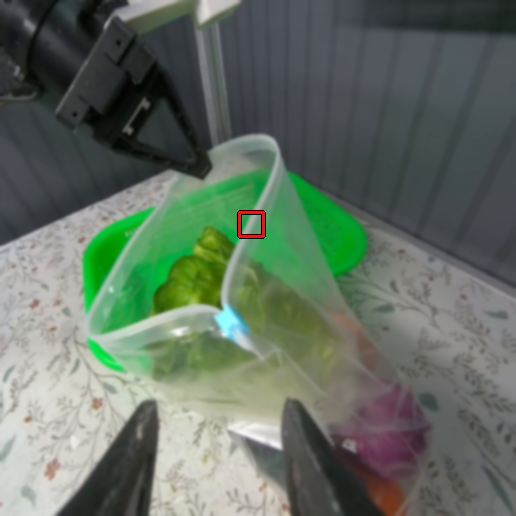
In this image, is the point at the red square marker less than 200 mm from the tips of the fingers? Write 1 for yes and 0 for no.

1

